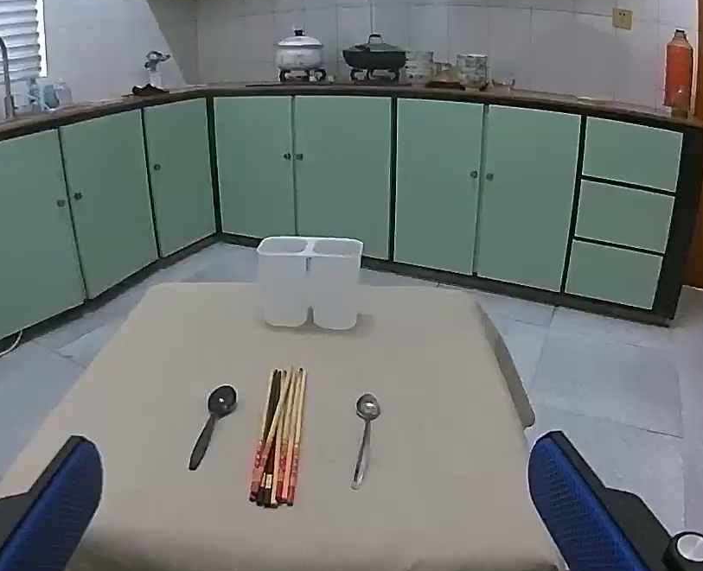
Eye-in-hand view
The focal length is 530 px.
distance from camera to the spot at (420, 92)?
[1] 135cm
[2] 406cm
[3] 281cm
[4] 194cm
4
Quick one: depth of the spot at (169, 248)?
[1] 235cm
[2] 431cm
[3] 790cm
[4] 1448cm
1
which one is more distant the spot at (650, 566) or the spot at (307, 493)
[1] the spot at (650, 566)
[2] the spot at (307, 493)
2
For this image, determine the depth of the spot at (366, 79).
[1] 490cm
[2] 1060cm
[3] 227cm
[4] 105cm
3
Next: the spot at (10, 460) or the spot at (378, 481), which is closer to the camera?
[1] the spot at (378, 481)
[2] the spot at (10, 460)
1
